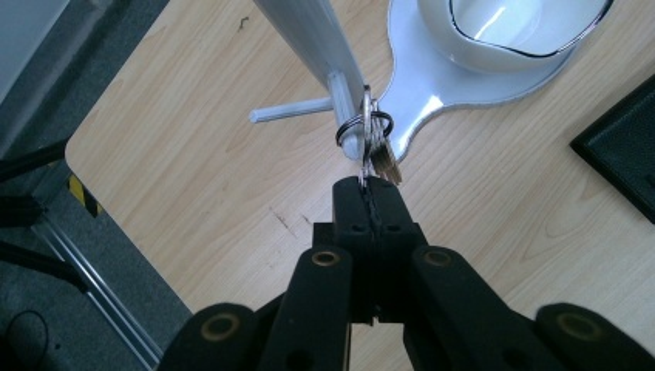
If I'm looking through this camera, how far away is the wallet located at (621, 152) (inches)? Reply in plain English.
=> Measured from the camera, the wallet located at (621, 152) is 10.4 inches away.
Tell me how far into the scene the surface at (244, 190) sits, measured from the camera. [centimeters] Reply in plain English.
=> Measured from the camera, the surface at (244, 190) is 36.1 centimeters away.
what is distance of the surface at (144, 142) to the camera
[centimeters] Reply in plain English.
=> The camera is separated from the surface at (144, 142) by 39.4 centimeters.
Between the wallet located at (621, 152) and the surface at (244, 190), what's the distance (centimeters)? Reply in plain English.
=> The distance separating the wallet located at (621, 152) and the surface at (244, 190) is roughly 33.8 centimeters.
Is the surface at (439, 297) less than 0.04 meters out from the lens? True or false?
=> false
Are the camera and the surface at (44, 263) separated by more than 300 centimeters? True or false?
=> false
